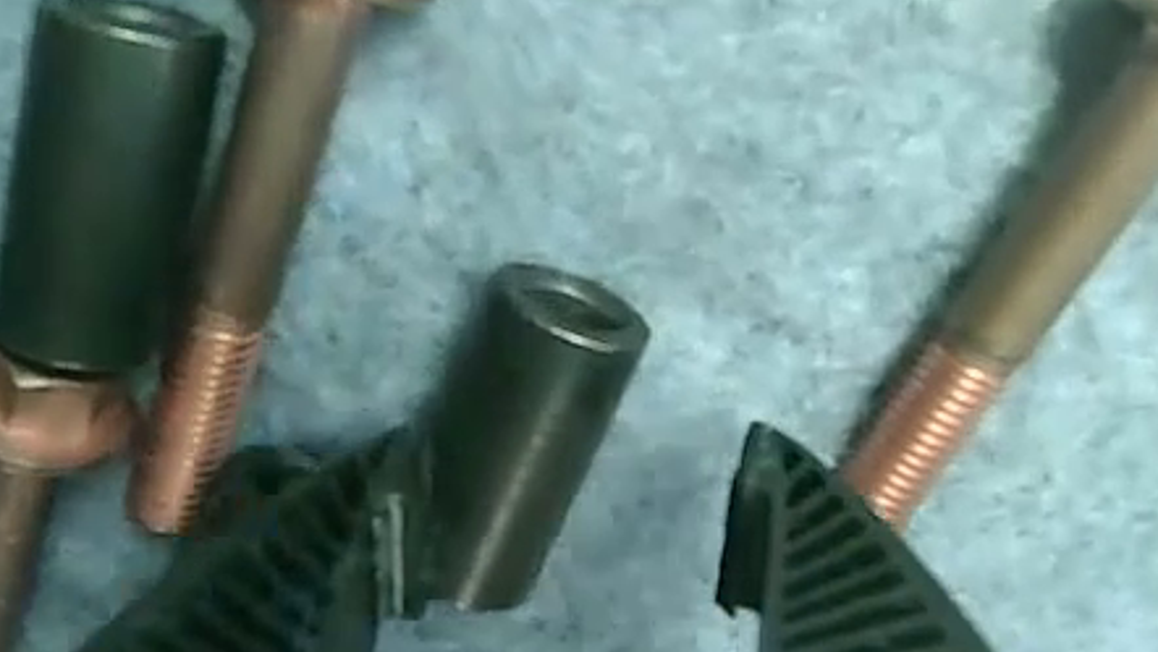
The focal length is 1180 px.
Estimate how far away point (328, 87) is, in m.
0.11
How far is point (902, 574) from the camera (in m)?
0.10
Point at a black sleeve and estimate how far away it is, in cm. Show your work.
Location: (538, 435)
Edges: (430, 599), (583, 277)
Span in the image = sqrt((583 - 430)^2 + (599 - 277)^2) = 357 px
Real span: about 3.8 cm
Depth = focal length * real span / span in the image = 1180 * 3.8 / 357 = 12.6 cm
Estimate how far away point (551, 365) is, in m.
0.12
